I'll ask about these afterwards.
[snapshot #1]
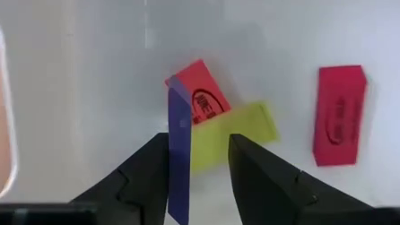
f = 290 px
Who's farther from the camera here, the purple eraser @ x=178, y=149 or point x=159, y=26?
point x=159, y=26
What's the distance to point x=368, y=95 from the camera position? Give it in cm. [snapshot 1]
15 centimeters
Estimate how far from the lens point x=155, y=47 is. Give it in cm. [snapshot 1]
13 centimeters
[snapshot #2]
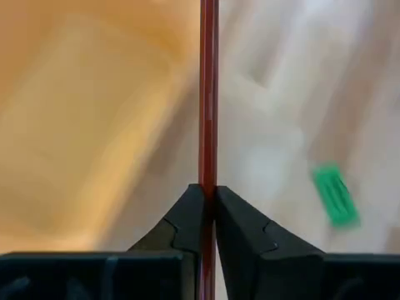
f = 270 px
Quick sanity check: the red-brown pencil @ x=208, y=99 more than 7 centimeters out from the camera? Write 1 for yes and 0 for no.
1
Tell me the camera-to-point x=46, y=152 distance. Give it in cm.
21 centimeters
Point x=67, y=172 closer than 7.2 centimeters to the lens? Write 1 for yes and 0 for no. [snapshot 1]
0
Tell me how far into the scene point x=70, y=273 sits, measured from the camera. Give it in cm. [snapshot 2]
3 centimeters
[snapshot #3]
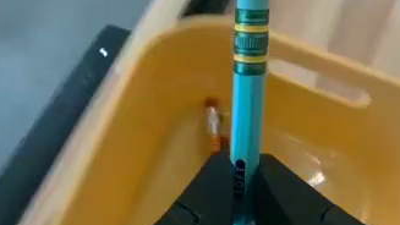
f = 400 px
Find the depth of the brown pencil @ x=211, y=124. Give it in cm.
22 centimeters
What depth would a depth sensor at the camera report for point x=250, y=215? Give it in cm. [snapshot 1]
9 centimeters
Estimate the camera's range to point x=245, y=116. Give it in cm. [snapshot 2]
23 centimeters
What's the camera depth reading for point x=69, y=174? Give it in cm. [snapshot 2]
20 centimeters
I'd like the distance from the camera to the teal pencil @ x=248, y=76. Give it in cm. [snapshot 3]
9 centimeters
